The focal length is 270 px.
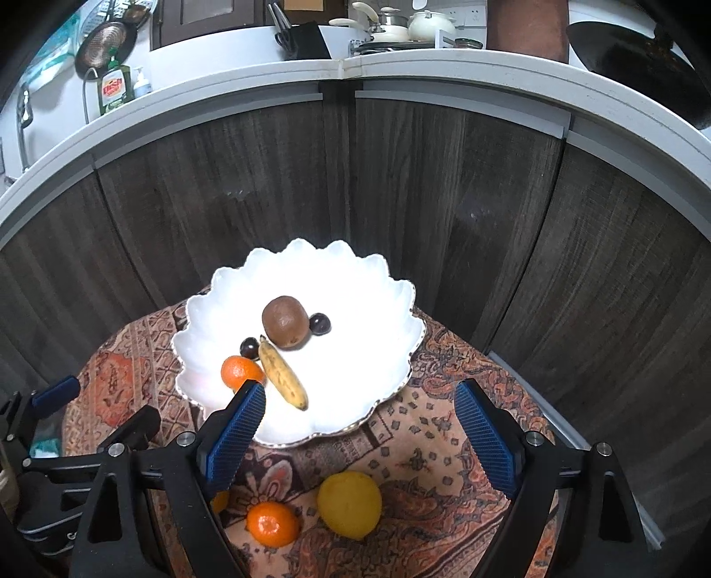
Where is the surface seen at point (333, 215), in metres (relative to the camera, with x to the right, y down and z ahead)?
(-0.055, -0.190, 0.556)

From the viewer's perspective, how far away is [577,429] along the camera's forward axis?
0.884ft

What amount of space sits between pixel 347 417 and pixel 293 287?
0.22 meters

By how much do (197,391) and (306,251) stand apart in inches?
9.44

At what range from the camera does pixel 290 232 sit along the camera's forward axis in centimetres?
52.2

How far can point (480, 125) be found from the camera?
9.21 inches

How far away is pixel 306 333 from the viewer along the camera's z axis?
0.32 m

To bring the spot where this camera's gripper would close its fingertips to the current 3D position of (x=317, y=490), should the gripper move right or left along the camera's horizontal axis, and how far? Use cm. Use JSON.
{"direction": "left", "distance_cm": 4.1}

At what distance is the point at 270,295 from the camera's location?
37.5 centimetres

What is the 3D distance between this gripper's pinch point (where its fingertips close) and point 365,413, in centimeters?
10.2

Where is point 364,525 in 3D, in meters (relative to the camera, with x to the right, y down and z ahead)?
(0.004, 0.172, 0.165)

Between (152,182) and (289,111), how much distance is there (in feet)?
0.82

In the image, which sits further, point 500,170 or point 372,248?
point 372,248

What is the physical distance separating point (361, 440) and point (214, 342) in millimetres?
213

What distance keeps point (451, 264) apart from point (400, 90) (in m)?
0.27

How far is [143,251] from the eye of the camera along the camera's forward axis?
355mm

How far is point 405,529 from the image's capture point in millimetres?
186

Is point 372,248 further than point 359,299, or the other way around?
point 372,248

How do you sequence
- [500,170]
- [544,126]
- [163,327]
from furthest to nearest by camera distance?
[163,327] > [500,170] > [544,126]

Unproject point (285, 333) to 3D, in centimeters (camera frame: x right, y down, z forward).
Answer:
(-8.4, 3.1, 30.5)

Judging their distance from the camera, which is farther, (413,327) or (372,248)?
(372,248)

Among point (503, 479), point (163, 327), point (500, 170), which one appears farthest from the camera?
point (163, 327)

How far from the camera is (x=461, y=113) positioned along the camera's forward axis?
0.802 ft

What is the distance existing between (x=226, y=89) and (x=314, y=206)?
0.961ft

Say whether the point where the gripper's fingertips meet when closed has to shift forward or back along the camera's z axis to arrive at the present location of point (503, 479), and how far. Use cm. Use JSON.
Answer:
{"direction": "back", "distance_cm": 6.7}

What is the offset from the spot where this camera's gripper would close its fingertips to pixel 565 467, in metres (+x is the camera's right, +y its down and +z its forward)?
(0.059, 0.011, -0.077)

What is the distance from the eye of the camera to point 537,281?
0.883ft
